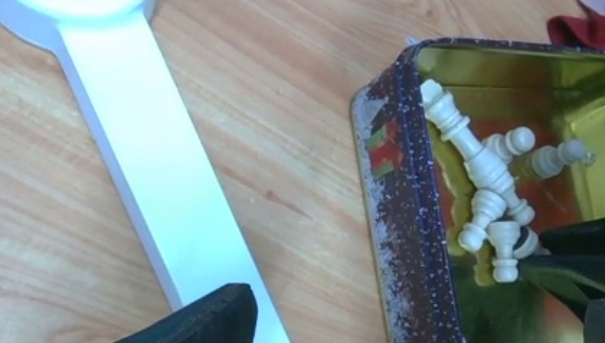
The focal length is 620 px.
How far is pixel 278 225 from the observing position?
25.9 cm

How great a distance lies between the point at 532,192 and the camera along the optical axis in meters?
0.30

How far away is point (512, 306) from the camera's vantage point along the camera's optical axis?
0.28 meters

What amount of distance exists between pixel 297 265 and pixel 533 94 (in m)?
0.16

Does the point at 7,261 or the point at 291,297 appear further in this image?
the point at 291,297

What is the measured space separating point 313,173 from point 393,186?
39 mm

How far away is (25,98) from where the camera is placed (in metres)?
0.24

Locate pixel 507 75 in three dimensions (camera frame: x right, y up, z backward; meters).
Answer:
(0.099, 0.046, -0.292)

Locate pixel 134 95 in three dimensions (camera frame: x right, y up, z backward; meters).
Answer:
(-0.056, 0.025, -0.233)

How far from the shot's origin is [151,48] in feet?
0.78

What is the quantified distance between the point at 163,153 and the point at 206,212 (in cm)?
2.5

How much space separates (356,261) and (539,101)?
0.14m

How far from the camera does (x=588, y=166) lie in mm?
320

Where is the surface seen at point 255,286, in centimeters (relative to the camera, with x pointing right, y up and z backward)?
(-1.6, -4.2, -22.9)

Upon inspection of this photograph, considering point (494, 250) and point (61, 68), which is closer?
point (61, 68)

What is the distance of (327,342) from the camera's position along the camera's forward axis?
0.25 meters

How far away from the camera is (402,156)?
0.784ft

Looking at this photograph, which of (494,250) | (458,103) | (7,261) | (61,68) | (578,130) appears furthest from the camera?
(578,130)

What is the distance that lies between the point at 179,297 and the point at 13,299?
5.3 cm

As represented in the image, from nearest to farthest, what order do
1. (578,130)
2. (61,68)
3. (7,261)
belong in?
(7,261) → (61,68) → (578,130)

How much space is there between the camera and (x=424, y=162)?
0.750 feet

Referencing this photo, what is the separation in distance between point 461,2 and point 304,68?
101mm

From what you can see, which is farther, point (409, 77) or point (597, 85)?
point (597, 85)
